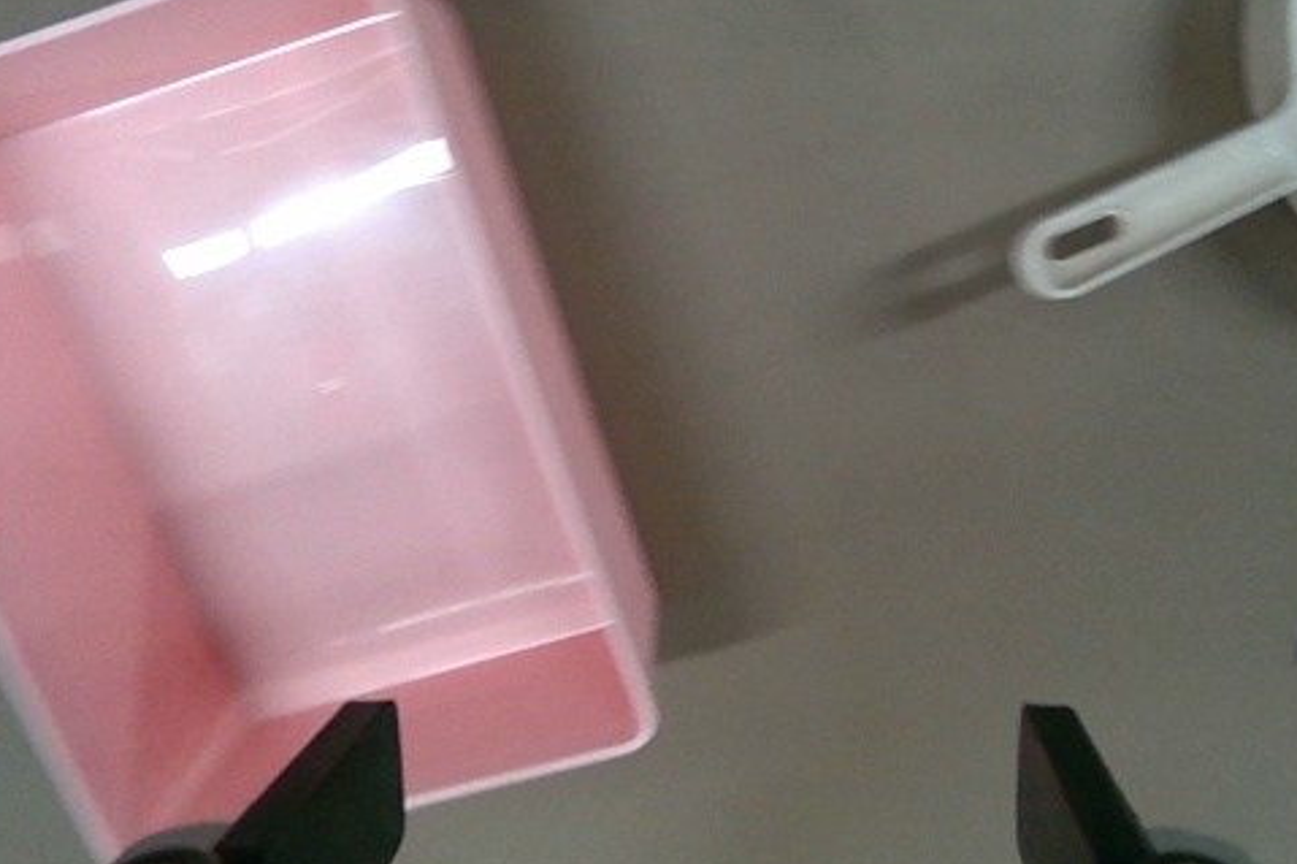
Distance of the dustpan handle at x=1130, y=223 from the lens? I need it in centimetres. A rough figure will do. Approx. 40 centimetres.
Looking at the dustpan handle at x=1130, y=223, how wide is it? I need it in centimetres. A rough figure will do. Approx. 3 centimetres.
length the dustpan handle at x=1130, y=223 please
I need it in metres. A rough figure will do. Approx. 0.12 metres.
